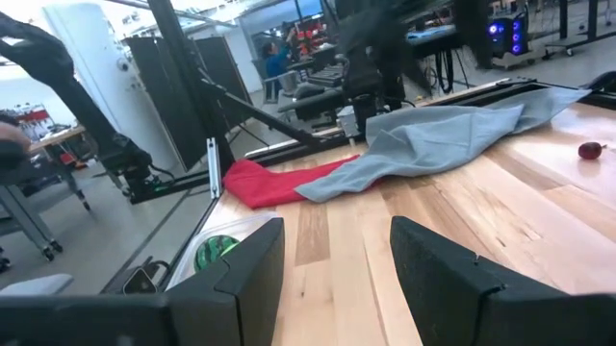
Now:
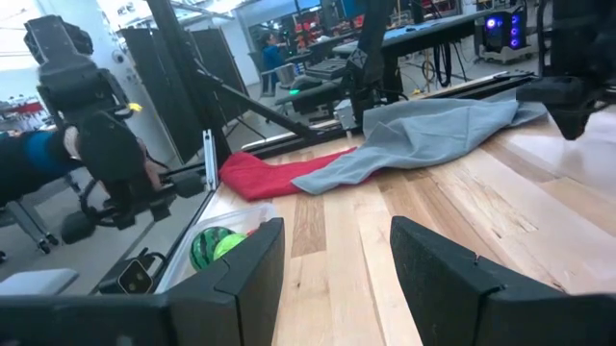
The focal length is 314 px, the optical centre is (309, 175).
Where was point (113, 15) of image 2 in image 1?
[118, 25]
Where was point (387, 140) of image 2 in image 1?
[390, 148]
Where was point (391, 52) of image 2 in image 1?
[393, 59]
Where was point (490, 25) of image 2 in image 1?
[492, 31]
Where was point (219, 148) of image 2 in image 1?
[223, 156]
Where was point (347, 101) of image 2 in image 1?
[350, 108]
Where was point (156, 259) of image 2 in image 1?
[160, 267]
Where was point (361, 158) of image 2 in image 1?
[364, 165]
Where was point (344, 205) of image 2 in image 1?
[347, 213]
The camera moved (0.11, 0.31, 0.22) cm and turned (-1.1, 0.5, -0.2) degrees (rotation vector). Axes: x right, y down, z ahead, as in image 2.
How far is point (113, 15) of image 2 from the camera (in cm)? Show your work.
Same point in image 1: (118, 25)
Lens distortion: small
Without the rotation = (118, 25) rotated by (1.1, -0.5, 0.2) degrees = (113, 16)
Parallax in y = 16 - 15 = 1 px, too small to triangulate
Depth by eye ≈ 366.6 cm
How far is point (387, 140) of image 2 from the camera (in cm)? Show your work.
Same point in image 1: (390, 148)
Lens distortion: small
Without the rotation = (390, 148) rotated by (1.1, -0.5, 0.2) degrees = (387, 142)
Parallax in y = 142 - 140 = 2 px, too small to triangulate
Depth by eye ≈ 58.6 cm
